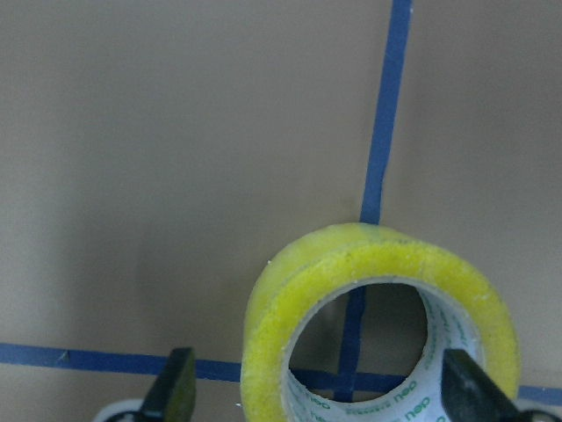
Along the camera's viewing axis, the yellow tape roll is 6.6 in out.
